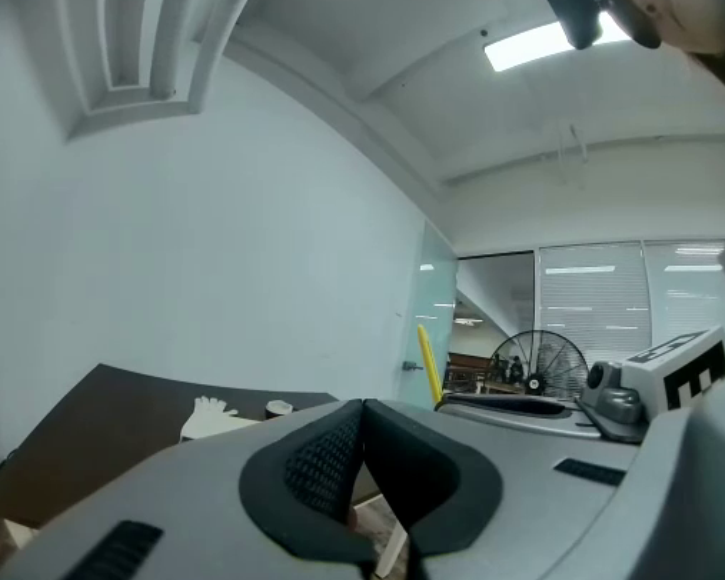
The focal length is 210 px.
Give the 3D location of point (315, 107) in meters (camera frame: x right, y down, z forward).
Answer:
(-0.420, -1.637, 1.590)

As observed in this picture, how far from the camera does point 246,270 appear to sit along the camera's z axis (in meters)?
1.102

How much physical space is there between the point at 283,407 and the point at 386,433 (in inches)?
35.39

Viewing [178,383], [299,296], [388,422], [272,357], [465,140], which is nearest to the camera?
[388,422]

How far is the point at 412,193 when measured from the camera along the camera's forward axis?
2690 millimetres

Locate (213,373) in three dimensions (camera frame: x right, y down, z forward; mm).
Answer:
(-762, 423, 932)

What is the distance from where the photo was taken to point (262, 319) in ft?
3.774

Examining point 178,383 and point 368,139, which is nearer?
point 178,383

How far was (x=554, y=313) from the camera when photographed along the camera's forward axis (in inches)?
76.58

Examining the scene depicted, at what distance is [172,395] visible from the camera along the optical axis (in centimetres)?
65.0

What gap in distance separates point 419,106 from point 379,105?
1.658 feet

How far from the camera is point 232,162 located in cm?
103.9

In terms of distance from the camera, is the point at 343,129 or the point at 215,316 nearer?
the point at 215,316

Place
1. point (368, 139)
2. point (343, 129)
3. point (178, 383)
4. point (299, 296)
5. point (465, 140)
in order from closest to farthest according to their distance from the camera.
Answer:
point (178, 383), point (299, 296), point (343, 129), point (368, 139), point (465, 140)

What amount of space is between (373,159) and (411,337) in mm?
1979

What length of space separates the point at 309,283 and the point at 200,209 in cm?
76.8

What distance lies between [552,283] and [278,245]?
2.833 metres

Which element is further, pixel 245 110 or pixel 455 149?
pixel 455 149

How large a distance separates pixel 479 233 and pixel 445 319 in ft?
4.354

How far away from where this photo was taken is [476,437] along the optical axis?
2.55 inches

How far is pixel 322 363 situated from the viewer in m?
1.418

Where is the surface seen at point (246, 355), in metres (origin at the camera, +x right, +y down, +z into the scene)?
(-0.635, 0.354, 1.070)

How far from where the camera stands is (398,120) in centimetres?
249.5
